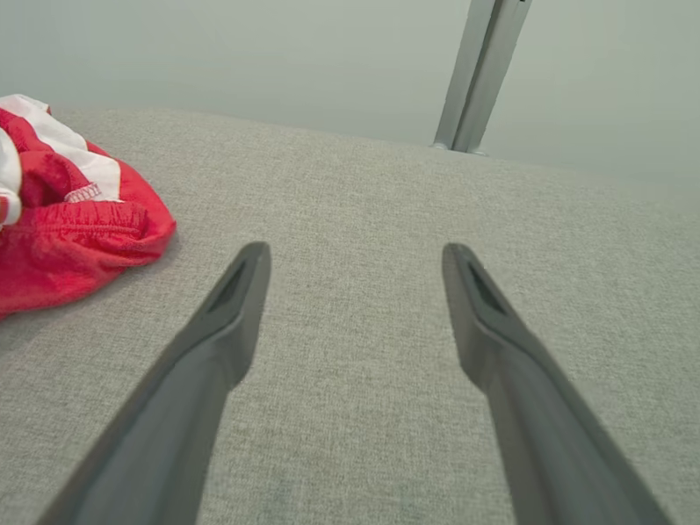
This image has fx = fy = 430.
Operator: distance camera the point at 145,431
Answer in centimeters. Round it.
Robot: Its depth is about 6 cm.
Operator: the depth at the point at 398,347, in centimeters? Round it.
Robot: Its depth is about 22 cm.
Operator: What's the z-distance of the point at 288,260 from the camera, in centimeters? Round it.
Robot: 26 cm from the camera.
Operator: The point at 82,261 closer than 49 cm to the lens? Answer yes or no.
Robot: Yes.
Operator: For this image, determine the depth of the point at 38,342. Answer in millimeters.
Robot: Somewhere near 198 mm.
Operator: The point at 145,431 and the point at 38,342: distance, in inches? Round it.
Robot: Estimated: 7 in.
